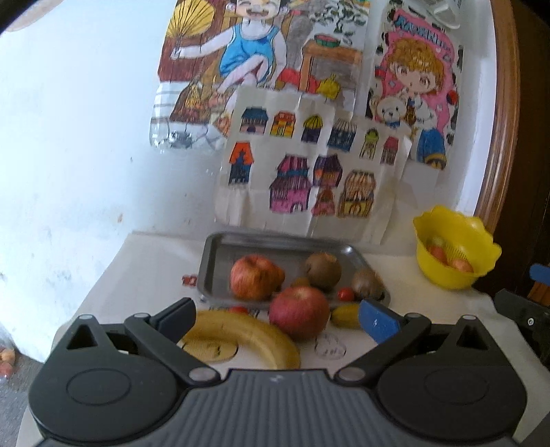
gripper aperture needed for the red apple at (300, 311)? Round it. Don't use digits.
Seven centimetres
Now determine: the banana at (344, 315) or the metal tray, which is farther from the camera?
The metal tray
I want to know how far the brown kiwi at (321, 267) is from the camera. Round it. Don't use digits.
Thirty-nine centimetres
